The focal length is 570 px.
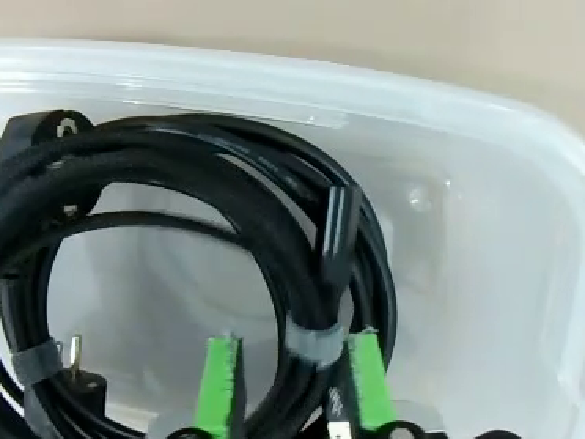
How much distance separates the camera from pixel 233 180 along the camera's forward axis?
0.533ft

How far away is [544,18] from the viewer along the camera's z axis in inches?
7.99

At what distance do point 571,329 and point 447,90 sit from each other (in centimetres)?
11.6

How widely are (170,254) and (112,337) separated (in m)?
0.05

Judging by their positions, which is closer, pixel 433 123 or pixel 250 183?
pixel 250 183

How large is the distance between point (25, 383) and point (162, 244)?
0.08m

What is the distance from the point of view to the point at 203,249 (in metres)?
0.24

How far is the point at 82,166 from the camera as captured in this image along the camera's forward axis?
163mm

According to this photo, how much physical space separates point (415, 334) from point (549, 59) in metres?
0.13

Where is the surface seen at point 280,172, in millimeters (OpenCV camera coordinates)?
(-3, -14, 168)

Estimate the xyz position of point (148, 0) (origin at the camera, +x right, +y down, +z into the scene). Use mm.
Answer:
(-60, -91, 220)

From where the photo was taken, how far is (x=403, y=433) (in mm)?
104

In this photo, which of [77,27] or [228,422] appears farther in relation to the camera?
[77,27]

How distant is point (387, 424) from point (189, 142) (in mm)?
98

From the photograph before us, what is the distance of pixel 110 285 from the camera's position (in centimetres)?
24.6

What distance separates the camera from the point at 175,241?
238mm

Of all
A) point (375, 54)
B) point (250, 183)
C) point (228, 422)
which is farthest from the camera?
point (375, 54)

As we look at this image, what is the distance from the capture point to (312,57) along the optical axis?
218 mm

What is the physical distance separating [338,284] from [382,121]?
81 millimetres

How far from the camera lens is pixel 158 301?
0.24 metres

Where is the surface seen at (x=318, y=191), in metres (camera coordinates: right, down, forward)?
(0.008, -0.008, 0.169)

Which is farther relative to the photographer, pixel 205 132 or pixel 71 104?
pixel 71 104

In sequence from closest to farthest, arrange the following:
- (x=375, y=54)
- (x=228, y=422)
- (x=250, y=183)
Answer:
(x=228, y=422) < (x=250, y=183) < (x=375, y=54)
